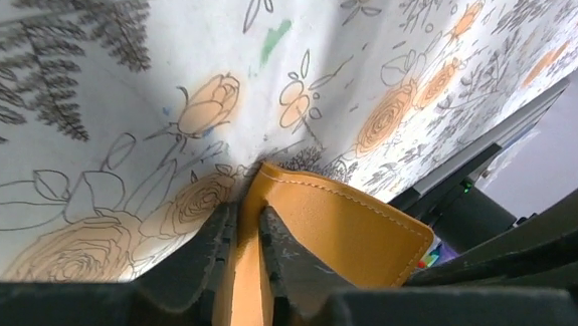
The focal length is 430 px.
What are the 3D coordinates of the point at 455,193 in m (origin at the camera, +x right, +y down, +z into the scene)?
(0.159, 0.029, 0.430)

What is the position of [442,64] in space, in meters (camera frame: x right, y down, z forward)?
(0.072, -0.047, 0.210)

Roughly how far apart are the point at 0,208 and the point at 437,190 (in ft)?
1.252

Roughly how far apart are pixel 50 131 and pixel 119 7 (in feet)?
0.089

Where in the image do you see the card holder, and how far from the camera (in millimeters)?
(348, 225), 160 millimeters

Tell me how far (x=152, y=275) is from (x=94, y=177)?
2.8 centimetres

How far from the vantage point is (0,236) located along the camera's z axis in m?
0.086

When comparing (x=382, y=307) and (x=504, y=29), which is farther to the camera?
(x=504, y=29)

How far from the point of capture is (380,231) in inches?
6.29

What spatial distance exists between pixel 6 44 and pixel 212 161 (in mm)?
69

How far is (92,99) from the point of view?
81 millimetres

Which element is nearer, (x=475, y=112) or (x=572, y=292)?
(x=572, y=292)

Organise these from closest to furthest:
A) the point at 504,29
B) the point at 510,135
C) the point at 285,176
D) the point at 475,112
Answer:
the point at 285,176
the point at 504,29
the point at 475,112
the point at 510,135

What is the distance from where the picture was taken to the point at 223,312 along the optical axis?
0.331 feet

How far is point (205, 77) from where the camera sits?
10.0 cm

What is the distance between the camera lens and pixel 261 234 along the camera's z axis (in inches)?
4.88

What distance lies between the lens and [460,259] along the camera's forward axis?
6.28 inches

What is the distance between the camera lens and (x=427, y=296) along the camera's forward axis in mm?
35
